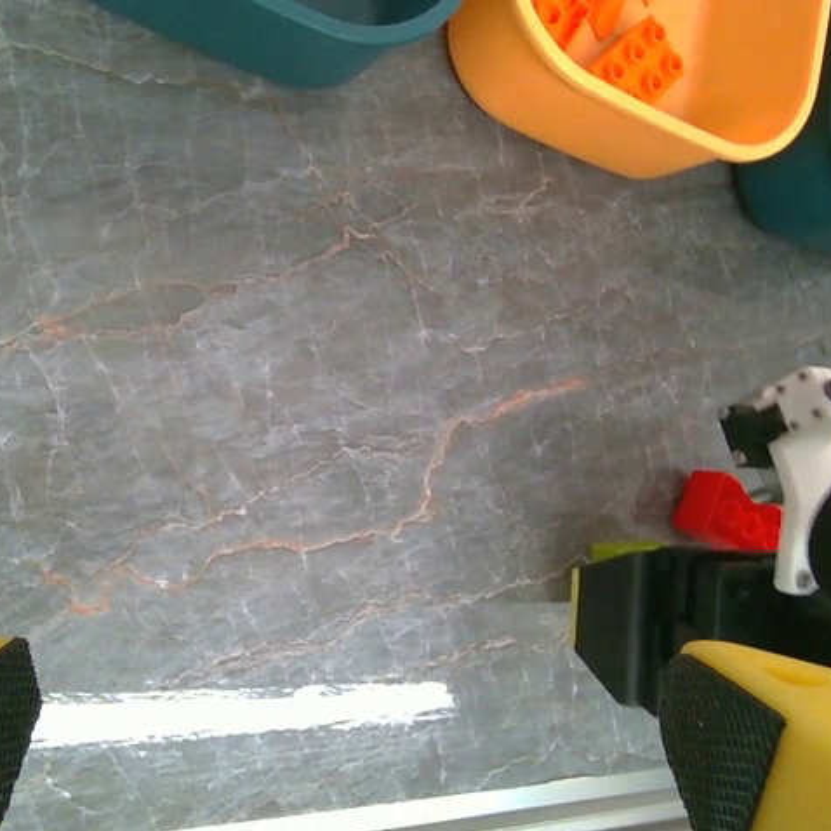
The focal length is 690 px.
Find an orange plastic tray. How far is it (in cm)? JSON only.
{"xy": [753, 53], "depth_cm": 32.2}
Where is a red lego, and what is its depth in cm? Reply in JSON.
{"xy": [718, 513], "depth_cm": 33.2}
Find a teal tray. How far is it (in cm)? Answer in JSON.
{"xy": [308, 44], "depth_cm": 22.7}
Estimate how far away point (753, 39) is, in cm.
32.4
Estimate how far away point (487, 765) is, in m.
0.309
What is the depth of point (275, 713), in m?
0.273
